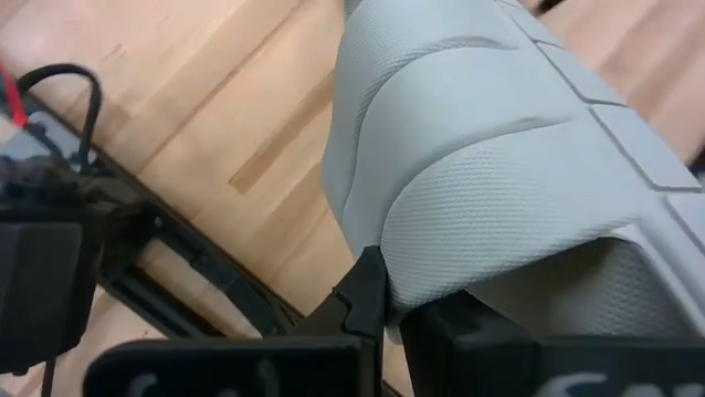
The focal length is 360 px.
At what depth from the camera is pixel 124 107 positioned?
0.279m

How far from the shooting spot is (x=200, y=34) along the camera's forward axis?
0.284 meters

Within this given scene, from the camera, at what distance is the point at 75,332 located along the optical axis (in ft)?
0.540

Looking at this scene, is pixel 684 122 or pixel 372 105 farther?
pixel 684 122

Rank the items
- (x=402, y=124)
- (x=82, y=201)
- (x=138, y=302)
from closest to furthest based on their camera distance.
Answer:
1. (x=402, y=124)
2. (x=82, y=201)
3. (x=138, y=302)

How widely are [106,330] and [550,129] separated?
0.337 m

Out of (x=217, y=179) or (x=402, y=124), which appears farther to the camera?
(x=217, y=179)

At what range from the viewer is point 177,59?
28.2 cm

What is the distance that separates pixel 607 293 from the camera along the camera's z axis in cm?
8.4

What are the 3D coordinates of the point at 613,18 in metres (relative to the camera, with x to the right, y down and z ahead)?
(0.245, -0.169, 0.331)

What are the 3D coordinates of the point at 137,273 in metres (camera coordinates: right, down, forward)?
(-0.166, 0.058, 0.276)

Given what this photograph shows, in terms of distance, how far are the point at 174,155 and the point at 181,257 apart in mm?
81

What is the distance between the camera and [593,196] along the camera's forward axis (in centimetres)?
7.6

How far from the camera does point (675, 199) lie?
0.272 feet

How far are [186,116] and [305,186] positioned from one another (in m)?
0.109

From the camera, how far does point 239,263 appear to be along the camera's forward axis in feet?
0.980

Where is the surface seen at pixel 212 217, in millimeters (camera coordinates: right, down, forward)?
(-114, 15, 293)

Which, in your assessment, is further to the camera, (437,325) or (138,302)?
(138,302)

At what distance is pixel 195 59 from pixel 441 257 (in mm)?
280

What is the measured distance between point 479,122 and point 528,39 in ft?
0.136

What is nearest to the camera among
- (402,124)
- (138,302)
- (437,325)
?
(437,325)

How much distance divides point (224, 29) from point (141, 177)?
0.443ft

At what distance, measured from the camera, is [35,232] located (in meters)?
0.136
